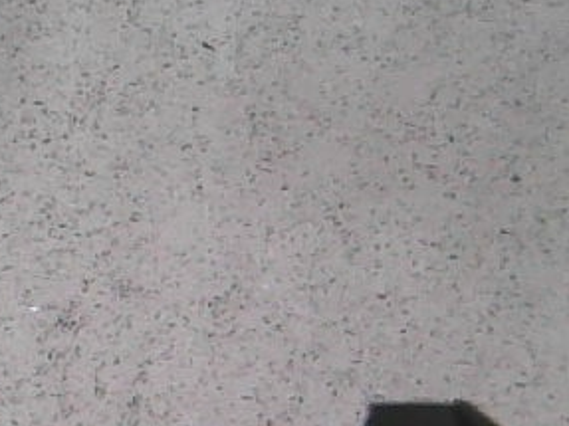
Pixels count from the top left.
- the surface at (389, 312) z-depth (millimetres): 332
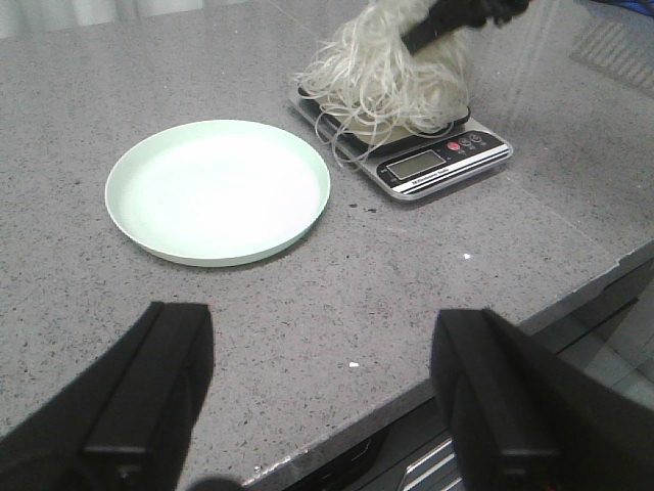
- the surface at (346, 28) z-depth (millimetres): 475
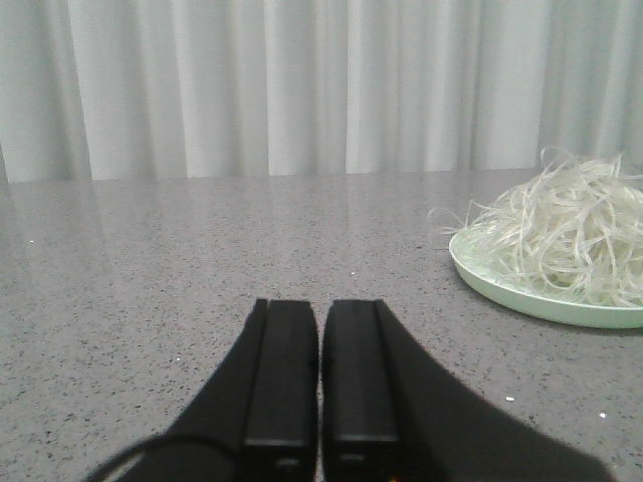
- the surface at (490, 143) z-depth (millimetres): 804
